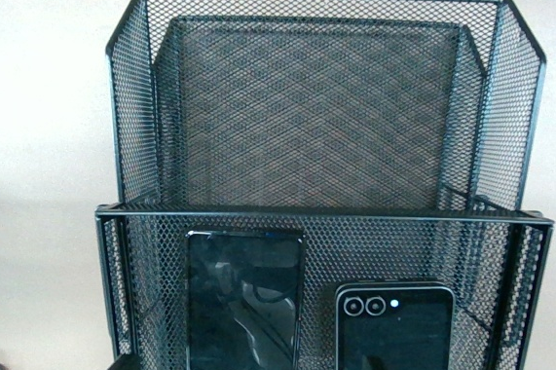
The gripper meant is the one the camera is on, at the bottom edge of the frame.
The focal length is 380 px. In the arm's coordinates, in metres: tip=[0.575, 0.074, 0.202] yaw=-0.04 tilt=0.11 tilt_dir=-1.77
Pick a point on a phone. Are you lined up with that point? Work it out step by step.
Phone: at (245, 275)
Where the gripper would land: (263, 299)
Gap right in the picture ≈ -0.010 m
Gap up in the picture ≈ 0.016 m
Picture right, in the arm's axes = (cos(yaw), sin(yaw)) = (cos(-0.04), sin(-0.04)) = (0.999, -0.040)
Picture up, in the arm's axes = (-sin(yaw), cos(yaw)) = (0.040, 0.999)
Move = gap right × picture right + gap up × picture up = -0.010 × (0.999, -0.040) + 0.016 × (0.040, 0.999) = (-0.009, 0.016) m
Target = tip + move = (0.575, 0.074) + (-0.009, 0.016) = (0.566, 0.090) m
Distance to move = √((-0.009)² + 0.016²) = 0.018 m
Lined up (within 0.02 m)? 0.018 < 0.02, so yes
